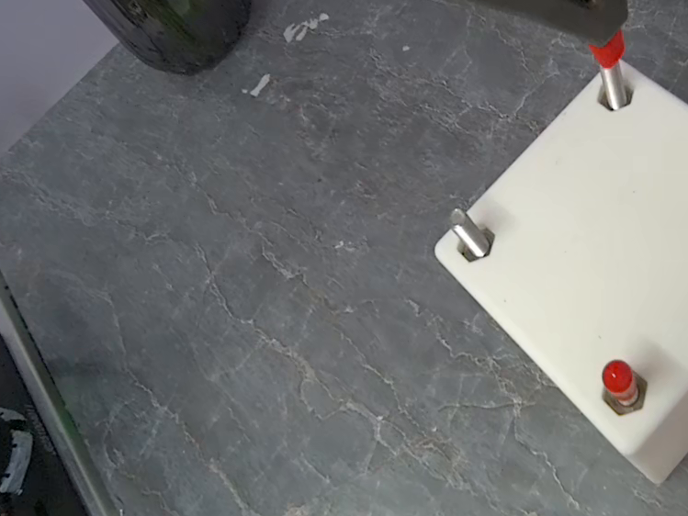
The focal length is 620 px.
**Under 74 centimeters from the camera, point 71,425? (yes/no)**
yes

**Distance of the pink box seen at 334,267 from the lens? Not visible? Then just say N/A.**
N/A

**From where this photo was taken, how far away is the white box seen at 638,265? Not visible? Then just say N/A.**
roughly 19.8 centimeters

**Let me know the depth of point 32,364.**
roughly 50.7 centimeters

